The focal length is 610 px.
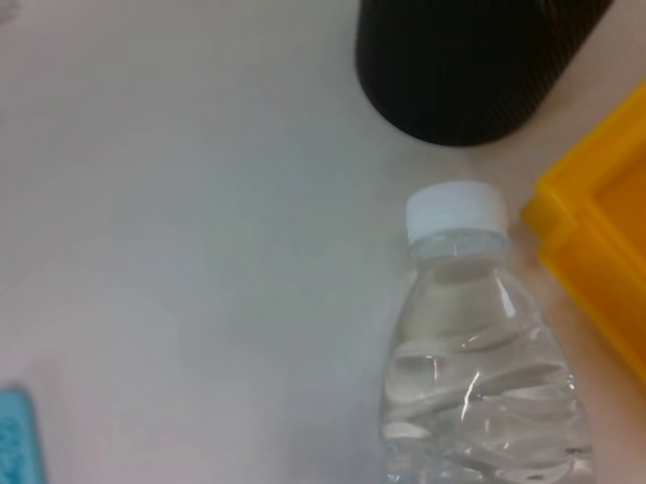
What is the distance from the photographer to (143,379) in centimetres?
21.3

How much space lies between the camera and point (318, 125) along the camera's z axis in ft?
0.79

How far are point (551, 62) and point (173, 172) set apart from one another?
0.14 metres

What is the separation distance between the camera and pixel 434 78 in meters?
0.20

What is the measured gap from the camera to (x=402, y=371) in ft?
0.69

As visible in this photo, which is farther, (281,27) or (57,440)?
(281,27)

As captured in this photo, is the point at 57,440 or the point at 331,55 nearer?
the point at 57,440

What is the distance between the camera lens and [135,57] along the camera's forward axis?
0.24m

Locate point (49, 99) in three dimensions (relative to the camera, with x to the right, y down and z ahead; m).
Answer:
(-0.108, -0.056, 0.238)

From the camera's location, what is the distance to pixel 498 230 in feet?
0.67

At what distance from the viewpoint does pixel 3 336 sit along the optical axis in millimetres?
215

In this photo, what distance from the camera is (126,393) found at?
0.21 meters

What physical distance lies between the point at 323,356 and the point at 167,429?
0.191 ft

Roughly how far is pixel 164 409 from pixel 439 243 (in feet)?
0.36

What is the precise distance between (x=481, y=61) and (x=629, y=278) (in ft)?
0.25

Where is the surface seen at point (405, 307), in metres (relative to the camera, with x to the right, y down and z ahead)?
(0.027, 0.023, 0.222)

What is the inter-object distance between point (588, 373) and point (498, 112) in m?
0.10

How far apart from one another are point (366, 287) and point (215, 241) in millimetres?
59

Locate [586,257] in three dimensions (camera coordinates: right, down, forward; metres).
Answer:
(0.075, 0.004, 0.181)

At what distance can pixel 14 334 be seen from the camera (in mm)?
215

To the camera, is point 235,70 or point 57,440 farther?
point 235,70
